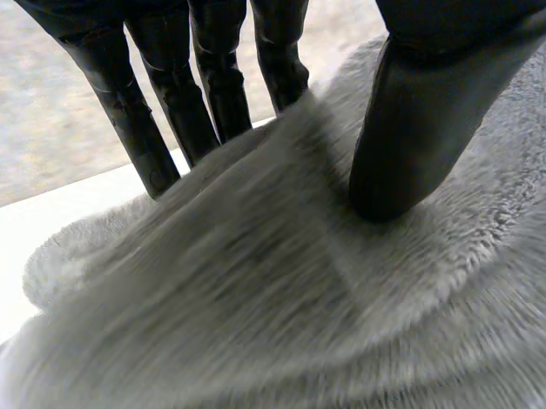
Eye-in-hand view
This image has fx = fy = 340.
The distance from the camera to point <82, 136> exceeds that to point <135, 188> by 3.6 inches.
The distance from the camera to point <375, 18> exceeds that to point <45, 126> by 9.4 inches.
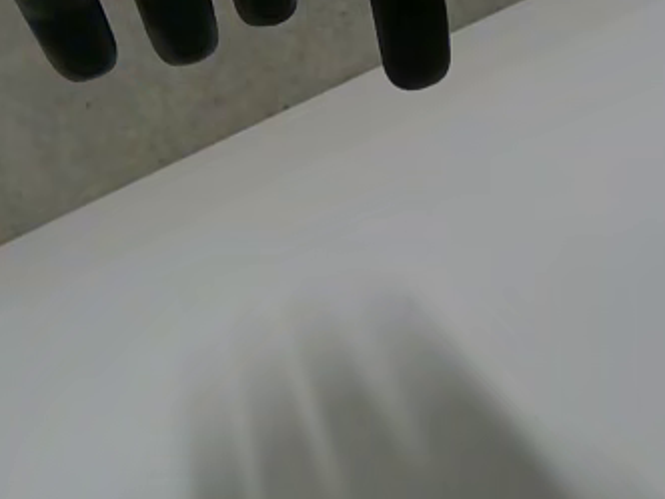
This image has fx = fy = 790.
The distance from the camera to point <473, 119> exceeds that to point <407, 263> by 4.6 inches.
The distance from the camera to point <645, 27> exceeds that to point <625, 229> by 7.4 inches.
